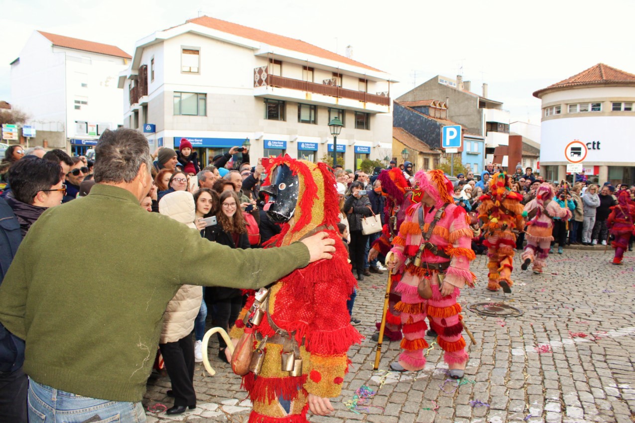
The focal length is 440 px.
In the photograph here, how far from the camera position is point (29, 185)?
3.10m

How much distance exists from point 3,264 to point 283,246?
5.94ft

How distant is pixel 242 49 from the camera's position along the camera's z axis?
28.7 m

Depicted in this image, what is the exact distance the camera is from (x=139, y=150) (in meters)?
1.98

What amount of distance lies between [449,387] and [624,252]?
39.8 ft

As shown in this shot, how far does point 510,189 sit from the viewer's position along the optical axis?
8398mm

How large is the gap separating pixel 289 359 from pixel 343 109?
3232 centimetres

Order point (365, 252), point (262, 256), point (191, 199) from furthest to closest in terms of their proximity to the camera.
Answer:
1. point (365, 252)
2. point (191, 199)
3. point (262, 256)

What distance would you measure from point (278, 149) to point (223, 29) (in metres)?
8.93

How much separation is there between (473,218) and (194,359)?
800 centimetres

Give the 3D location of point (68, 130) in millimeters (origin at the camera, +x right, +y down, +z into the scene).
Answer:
(-24804, -8077, 44312)

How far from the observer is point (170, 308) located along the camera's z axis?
3.83 meters

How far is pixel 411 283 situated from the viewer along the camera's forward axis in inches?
187

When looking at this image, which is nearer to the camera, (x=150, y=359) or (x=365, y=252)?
(x=150, y=359)

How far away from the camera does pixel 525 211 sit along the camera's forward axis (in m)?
10.5

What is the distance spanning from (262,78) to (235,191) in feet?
79.0

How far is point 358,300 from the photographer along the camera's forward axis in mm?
7676

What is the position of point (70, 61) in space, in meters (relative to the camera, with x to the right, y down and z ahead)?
(-25.54, -15.51, 46.00)

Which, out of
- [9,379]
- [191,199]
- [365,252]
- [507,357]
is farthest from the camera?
[365,252]

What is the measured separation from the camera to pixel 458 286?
14.8 feet

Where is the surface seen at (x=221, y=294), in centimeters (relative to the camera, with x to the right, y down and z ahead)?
(-107, 94, 498)

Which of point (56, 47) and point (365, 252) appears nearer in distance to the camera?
point (365, 252)
